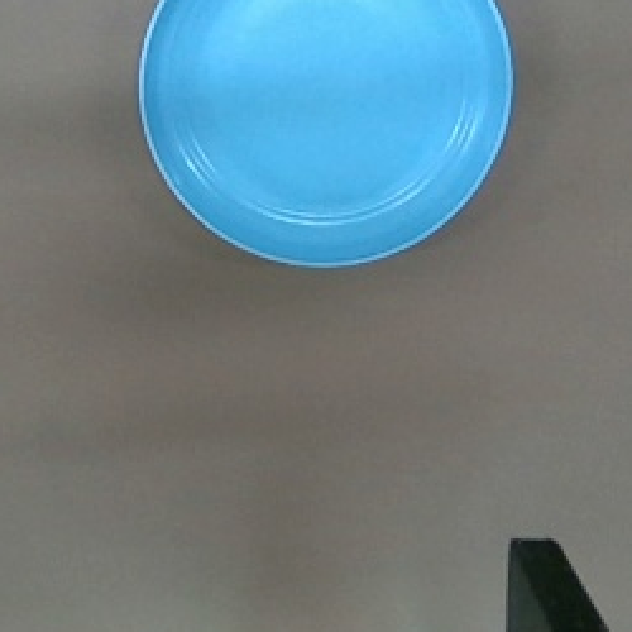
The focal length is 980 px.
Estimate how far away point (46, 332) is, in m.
0.584
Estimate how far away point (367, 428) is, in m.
0.609
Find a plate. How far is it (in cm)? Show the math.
Pixel: (322, 54)
Endpoints: (140, 84), (511, 84)
Apparent size = 511 - 140 = 371 px
True size ≈ 19.7 cm
Depth = focal length × true size / apparent size = 980 × 19.7 / 371 = 52.0 cm
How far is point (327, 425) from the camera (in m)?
0.608
